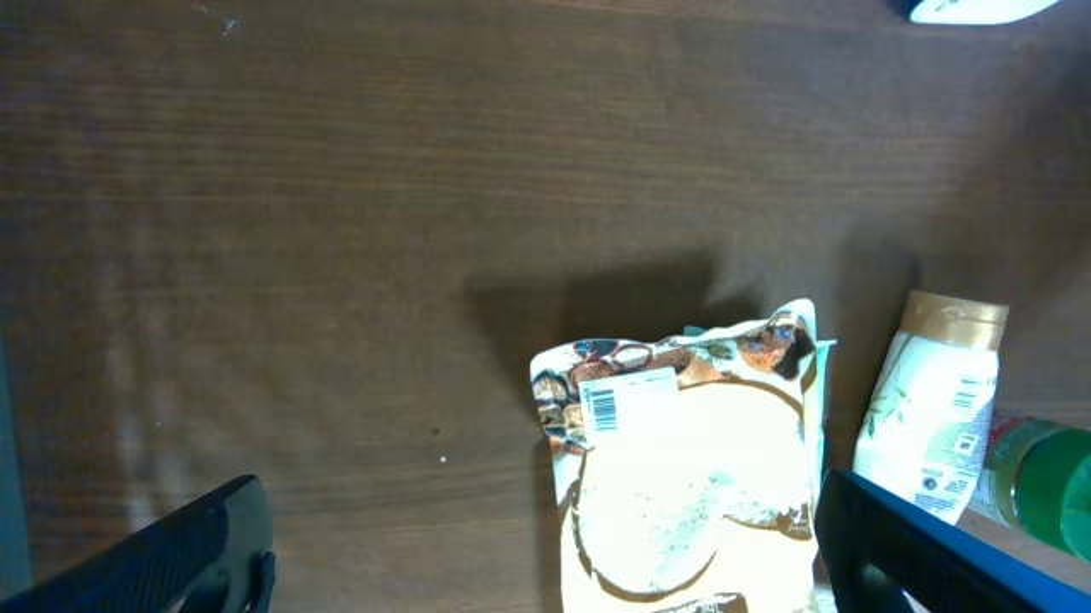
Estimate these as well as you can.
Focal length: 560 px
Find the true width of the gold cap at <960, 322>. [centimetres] Around 2.5 cm across.
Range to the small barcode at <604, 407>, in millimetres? Close to 280 mm.
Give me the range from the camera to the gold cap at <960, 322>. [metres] Close to 0.303 m.
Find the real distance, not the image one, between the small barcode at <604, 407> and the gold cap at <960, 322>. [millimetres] Estimated: 206 mm.
